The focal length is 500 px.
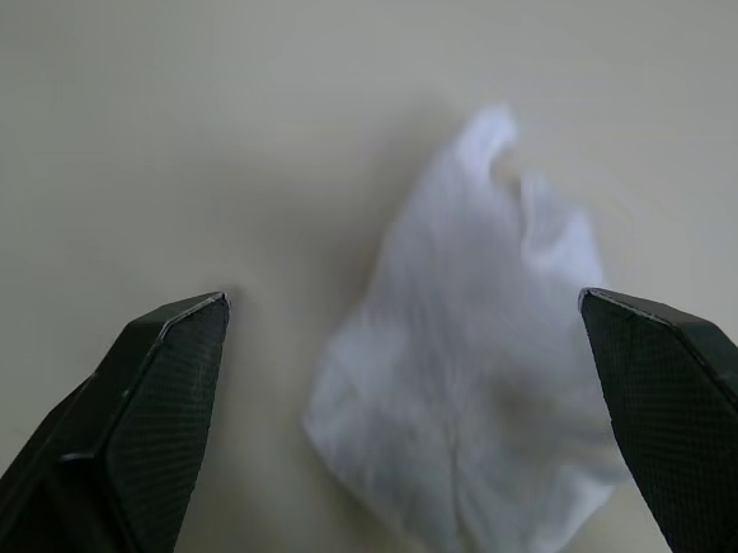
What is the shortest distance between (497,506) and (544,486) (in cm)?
1.1

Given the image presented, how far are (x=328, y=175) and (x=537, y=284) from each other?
0.059m

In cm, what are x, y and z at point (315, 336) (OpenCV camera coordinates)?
(-1.2, 1.3, 11.2)

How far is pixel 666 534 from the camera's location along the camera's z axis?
0.073 meters

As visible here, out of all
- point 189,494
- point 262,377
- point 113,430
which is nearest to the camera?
point 113,430

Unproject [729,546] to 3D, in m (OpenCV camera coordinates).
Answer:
(0.044, 0.033, 0.062)

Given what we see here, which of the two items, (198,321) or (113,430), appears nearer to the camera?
(113,430)

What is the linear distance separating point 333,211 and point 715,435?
0.090 m

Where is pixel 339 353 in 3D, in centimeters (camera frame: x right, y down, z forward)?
(-0.6, 1.7, 11.0)

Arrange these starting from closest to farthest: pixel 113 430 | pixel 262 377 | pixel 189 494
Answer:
pixel 113 430
pixel 189 494
pixel 262 377

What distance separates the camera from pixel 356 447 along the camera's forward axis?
0.100 metres

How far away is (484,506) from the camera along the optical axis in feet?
0.310

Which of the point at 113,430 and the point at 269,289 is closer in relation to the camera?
the point at 113,430

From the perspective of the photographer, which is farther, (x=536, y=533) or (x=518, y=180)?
(x=518, y=180)

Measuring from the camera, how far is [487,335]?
108 mm

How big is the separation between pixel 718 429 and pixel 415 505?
0.053 meters

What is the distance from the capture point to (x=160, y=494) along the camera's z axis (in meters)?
0.067

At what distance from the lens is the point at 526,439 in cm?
10.1

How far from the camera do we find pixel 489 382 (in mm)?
105

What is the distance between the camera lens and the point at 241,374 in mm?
105

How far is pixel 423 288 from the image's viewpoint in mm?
113

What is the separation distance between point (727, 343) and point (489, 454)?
0.046 meters

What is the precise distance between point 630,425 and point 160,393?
0.074 metres
